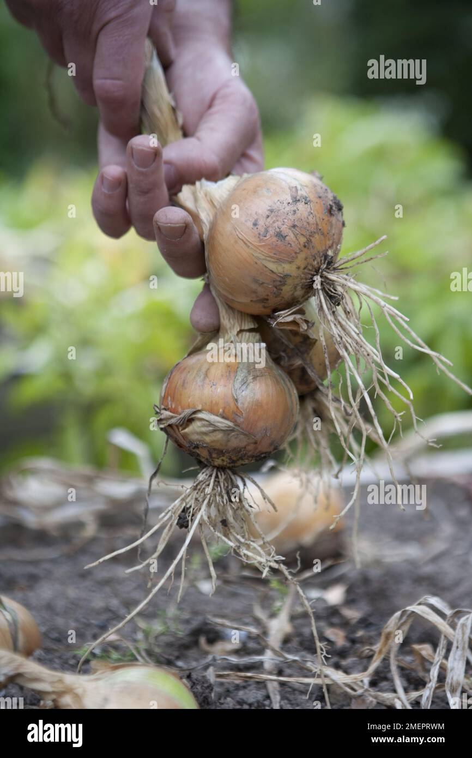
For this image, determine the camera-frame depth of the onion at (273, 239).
Approx. 19.6 inches
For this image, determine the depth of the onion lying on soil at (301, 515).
Approx. 28.5 inches
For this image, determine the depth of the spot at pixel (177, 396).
Approx. 20.4 inches
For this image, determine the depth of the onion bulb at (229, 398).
Approx. 20.0 inches
